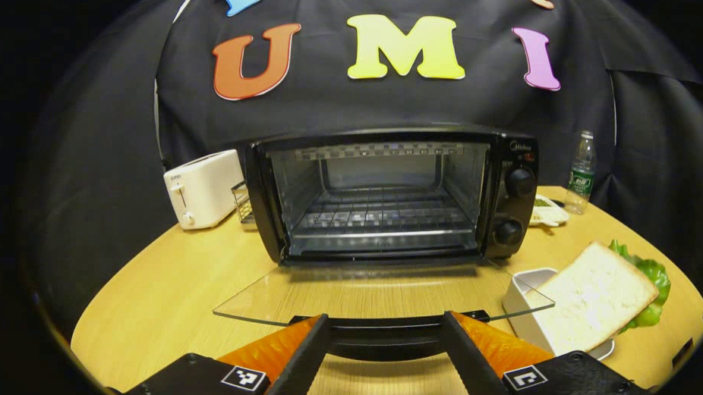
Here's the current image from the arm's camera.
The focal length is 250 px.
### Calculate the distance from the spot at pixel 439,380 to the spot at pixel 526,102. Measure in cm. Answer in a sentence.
The spot at pixel 439,380 and the spot at pixel 526,102 are 75.8 cm apart.

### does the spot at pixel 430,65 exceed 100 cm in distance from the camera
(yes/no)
no

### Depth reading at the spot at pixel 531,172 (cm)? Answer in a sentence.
The camera is separated from the spot at pixel 531,172 by 19.9 cm.

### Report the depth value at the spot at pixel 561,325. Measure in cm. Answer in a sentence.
The z-distance from the camera to the spot at pixel 561,325 is 10.7 cm.

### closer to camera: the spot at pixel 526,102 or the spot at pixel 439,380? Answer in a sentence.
Comparing the spot at pixel 526,102 with the spot at pixel 439,380, the nearer to the camera is the spot at pixel 439,380.

